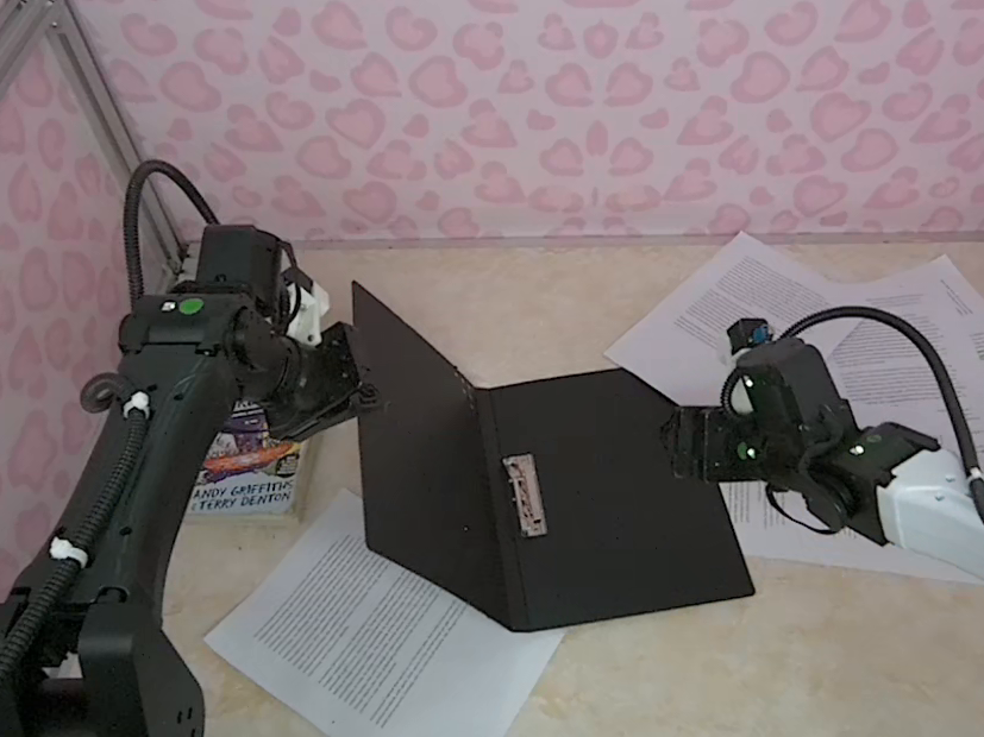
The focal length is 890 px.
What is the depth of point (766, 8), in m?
1.01
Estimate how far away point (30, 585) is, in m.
0.44
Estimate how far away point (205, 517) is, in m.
0.95
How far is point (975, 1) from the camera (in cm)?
100.1
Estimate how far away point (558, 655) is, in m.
0.87
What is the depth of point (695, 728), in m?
0.83
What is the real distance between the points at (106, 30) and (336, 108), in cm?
26.4
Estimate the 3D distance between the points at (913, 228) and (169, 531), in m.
1.08
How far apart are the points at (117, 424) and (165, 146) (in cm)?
72.7
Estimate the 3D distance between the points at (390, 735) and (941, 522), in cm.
54.0
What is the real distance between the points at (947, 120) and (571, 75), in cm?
48.0
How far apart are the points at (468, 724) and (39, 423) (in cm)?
57.7
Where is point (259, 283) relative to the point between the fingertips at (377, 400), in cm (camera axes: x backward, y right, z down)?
15.4, -6.0, -10.3
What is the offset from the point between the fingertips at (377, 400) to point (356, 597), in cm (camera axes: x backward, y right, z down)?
-7.8, -3.7, 21.0
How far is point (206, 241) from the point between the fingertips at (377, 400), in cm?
23.7
